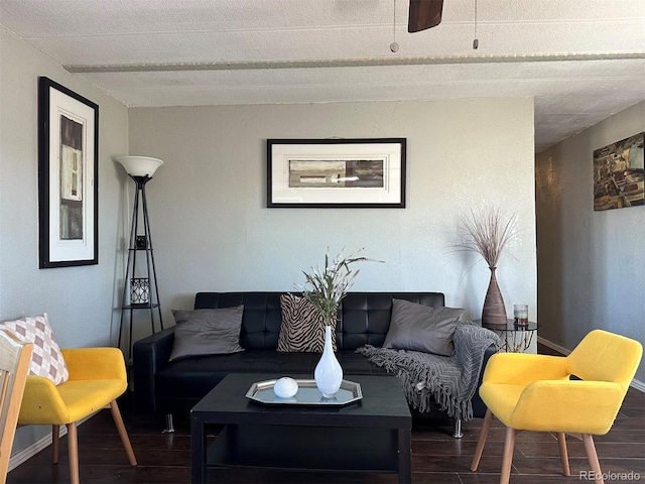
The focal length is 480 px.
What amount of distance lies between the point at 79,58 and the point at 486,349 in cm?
311

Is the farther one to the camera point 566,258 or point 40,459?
point 566,258

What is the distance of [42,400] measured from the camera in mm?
2105

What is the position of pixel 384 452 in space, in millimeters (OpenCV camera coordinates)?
(283, 961, 2201)

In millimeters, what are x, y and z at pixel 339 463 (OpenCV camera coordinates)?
(73, 972, 2115)

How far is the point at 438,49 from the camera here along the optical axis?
2.91 m

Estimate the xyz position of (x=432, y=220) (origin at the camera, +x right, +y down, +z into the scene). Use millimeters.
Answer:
(896, -176, 3908)

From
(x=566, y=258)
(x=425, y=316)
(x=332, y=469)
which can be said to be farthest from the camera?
(x=566, y=258)

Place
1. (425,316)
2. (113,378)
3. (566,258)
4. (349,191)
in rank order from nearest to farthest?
(113,378) < (425,316) < (349,191) < (566,258)

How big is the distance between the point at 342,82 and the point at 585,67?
1.62 metres

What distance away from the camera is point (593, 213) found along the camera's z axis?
4621mm

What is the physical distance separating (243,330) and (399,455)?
71.0 inches

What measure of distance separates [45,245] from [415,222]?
8.65 feet

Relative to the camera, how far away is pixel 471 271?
3.88m

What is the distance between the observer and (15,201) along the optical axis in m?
2.70

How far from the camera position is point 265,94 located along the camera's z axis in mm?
3746

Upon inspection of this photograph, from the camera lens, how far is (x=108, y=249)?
3.75 metres

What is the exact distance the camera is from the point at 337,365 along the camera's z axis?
227cm

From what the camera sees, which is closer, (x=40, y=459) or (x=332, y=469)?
(x=332, y=469)

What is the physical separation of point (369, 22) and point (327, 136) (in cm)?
143

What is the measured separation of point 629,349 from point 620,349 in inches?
2.4

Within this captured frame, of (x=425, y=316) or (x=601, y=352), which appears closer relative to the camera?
(x=601, y=352)

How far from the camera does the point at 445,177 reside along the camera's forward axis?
12.8ft
